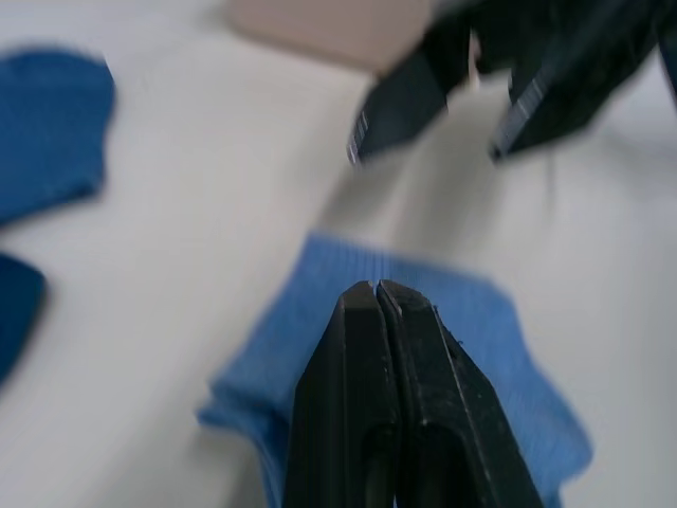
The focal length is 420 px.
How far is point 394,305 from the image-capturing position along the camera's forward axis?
0.249 ft

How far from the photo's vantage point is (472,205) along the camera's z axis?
0.700 ft

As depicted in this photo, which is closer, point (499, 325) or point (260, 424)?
point (260, 424)

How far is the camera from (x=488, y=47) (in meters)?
0.155

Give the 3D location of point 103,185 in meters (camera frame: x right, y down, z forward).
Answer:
(-0.110, -0.031, 0.193)

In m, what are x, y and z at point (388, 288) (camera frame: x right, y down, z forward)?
(0.010, 0.007, 0.083)

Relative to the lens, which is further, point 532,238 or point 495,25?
point 532,238

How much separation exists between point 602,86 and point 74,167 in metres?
0.216

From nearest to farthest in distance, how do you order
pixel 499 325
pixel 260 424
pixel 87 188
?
pixel 260 424
pixel 499 325
pixel 87 188

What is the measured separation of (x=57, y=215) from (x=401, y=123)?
15.0 centimetres

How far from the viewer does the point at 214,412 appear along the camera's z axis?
112 millimetres

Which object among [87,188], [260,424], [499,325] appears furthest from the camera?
[87,188]

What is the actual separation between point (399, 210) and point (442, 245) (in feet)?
0.095

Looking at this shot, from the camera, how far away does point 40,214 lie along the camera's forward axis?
17.7 cm

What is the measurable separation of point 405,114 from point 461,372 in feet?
0.379

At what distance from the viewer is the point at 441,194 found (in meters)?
0.217

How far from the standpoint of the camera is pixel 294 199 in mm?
200

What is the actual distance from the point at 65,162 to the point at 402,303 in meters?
0.193

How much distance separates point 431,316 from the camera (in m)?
0.073

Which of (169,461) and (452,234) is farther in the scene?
(452,234)

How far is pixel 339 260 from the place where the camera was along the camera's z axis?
0.165 m

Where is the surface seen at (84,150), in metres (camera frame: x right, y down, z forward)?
(-0.126, -0.051, 0.206)

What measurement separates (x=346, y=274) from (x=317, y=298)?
0.059ft
